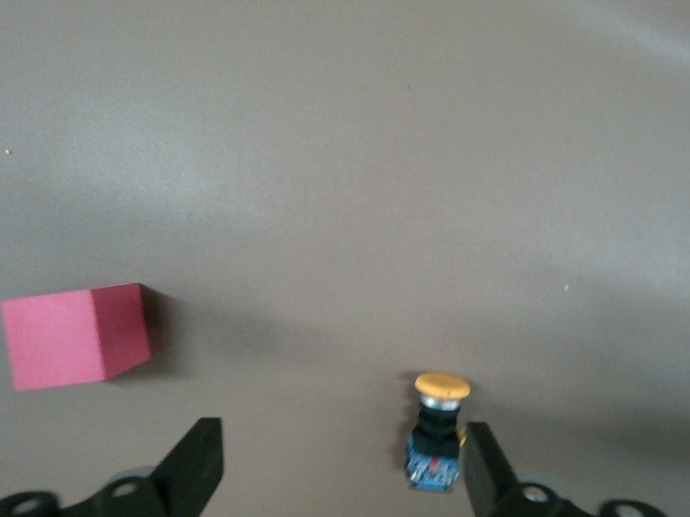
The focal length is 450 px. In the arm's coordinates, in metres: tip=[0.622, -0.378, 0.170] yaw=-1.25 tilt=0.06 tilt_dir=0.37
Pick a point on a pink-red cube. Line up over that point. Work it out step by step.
Pink-red cube: at (77, 336)
Spot straight below the gripper: (359, 356)
Gap right in the image ≈ -0.175 m
Gap up in the image ≈ 0.028 m
Image right, in the arm's axes = (cos(yaw), sin(yaw)) = (cos(-1.25), sin(-1.25)) = (0.315, -0.949)
Image up, in the arm's axes = (-sin(yaw), cos(yaw)) = (0.949, 0.315)
Move = gap right × image right + gap up × image up = -0.175 × (0.315, -0.949) + 0.028 × (0.949, 0.315) = (-0.029, 0.175) m
Goal = tip + move = (0.622, -0.378) + (-0.029, 0.175) = (0.593, -0.203) m
Length of the move = √((-0.029)² + 0.175²) = 0.177 m
Lined up before the move (within 0.02 m)? 0.177 ≥ 0.02, so no
